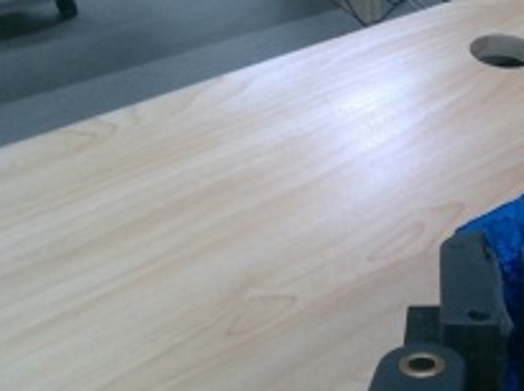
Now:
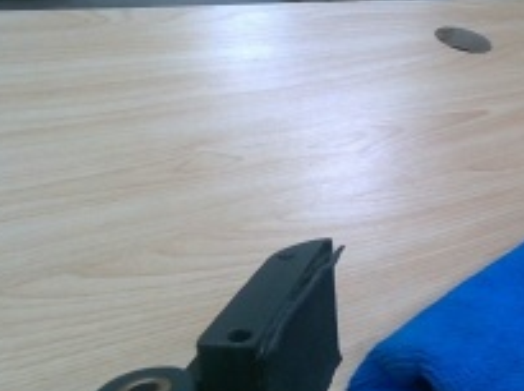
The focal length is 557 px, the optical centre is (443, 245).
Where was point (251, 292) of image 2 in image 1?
on the gripper
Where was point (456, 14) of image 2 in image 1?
[487, 15]
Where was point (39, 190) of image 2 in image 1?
out of view
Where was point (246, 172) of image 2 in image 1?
[305, 317]
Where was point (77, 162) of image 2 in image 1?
[121, 349]
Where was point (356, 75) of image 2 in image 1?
[397, 137]
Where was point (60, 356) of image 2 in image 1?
out of view
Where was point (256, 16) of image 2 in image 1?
[272, 78]
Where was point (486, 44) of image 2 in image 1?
out of view
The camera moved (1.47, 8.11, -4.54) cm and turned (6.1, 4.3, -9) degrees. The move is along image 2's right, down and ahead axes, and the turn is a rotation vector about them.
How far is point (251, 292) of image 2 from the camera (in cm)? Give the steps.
Same point in image 1: it moves with the camera, so can't triangulate
Depth ~ 8.0 cm
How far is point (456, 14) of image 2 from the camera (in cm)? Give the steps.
Same point in image 1: (487, 15)
Lens distortion: small
Without the rotation = (487, 15) rotated by (-6.1, -4.3, 9) degrees = (474, 88)
Disparity in y = 88 - 14 = 74 px
Pixels from centre = 88 - 245 = -157 px
Depth = (focal length * move down - pixels from centre * move ahead) / disparity = (557 * 8.11 - (-157) * (-4.54)) / 74 = (4517.27 - 712.78) / 74 = 3804.49 / 74 = 51.4 cm
